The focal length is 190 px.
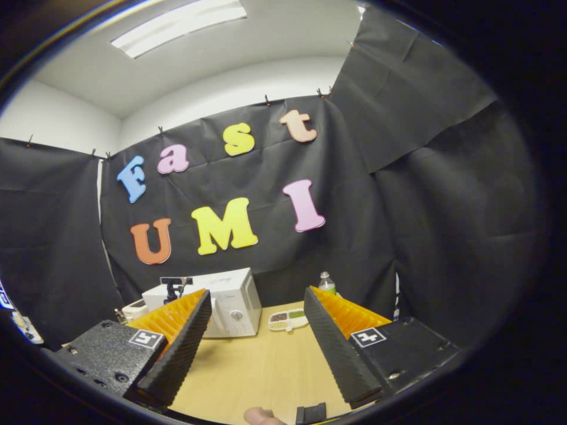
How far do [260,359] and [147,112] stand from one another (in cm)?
222.3

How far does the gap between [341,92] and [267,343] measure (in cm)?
144.5

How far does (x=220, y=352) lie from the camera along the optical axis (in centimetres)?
44.6

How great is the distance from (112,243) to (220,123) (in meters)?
1.15

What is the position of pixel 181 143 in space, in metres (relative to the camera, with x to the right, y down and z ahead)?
(-0.641, -0.522, 1.015)

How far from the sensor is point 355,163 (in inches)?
38.31

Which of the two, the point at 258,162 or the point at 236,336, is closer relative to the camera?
the point at 236,336

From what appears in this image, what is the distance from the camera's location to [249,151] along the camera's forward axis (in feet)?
3.29

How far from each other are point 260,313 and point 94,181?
1.45 m

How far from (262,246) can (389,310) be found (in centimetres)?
90.5

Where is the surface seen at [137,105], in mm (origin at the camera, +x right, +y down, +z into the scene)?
(-1543, -1406, 1298)

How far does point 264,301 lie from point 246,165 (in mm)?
844

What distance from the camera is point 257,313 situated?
0.67 metres

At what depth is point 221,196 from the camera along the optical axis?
38.65 inches

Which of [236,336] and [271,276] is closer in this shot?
[236,336]

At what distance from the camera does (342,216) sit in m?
0.96

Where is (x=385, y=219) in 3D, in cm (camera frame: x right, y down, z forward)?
(56.5, 4.1, 92.6)

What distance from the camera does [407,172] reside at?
68.9 centimetres

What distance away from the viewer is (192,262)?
0.93 metres

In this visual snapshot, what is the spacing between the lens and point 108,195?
2.870 feet

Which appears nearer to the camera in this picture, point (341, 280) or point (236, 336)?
point (236, 336)
